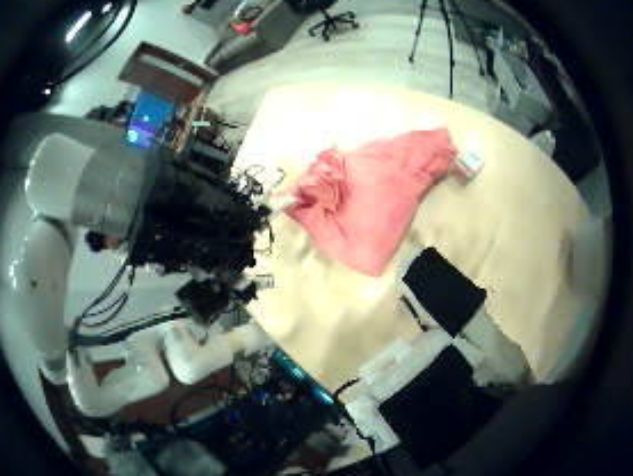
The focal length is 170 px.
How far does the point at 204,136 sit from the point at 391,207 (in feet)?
9.965

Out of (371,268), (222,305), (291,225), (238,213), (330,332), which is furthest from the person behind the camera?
(291,225)

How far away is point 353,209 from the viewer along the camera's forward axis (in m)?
0.336

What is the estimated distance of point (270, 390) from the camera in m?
0.538

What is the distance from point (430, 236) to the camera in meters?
0.295

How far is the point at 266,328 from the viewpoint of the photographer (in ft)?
1.529

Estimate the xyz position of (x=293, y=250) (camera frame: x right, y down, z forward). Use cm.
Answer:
(-5.8, 3.2, 43.7)

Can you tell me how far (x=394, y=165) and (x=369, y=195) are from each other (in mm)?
82

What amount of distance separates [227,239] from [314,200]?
9.24 inches

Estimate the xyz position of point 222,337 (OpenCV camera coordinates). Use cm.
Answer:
(-25.0, 27.7, 38.9)

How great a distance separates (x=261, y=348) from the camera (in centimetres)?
46.4

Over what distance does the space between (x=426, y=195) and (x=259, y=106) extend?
7.600 ft

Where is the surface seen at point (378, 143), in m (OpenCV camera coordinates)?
(0.134, -0.197, 0.326)

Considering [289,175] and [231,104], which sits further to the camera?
[231,104]

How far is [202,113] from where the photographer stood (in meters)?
1.955

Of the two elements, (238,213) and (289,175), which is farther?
(289,175)

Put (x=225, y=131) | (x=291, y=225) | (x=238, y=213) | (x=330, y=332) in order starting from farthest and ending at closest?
(x=225, y=131)
(x=291, y=225)
(x=330, y=332)
(x=238, y=213)

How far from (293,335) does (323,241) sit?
0.274 metres

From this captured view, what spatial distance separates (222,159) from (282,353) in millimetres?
1394

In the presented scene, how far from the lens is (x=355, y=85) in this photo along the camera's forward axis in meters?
0.377

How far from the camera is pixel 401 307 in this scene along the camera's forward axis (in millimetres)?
311

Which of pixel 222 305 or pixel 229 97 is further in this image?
pixel 229 97

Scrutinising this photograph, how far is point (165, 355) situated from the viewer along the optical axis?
269 mm
